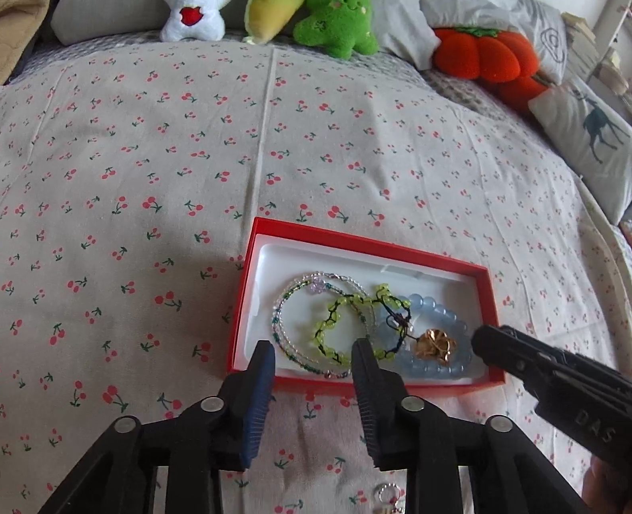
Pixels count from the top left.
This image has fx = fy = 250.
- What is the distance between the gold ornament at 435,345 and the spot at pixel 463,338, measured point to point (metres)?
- Around 0.037 m.
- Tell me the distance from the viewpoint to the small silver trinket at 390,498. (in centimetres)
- Its depth is about 14.7 cm.
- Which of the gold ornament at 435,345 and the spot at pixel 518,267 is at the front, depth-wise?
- The gold ornament at 435,345 sits closer.
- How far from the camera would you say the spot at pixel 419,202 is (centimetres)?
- Maybe 30.0 cm.
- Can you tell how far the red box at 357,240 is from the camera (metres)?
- Roughly 0.186 m.
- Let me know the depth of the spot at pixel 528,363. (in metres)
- It's about 0.111 m away.
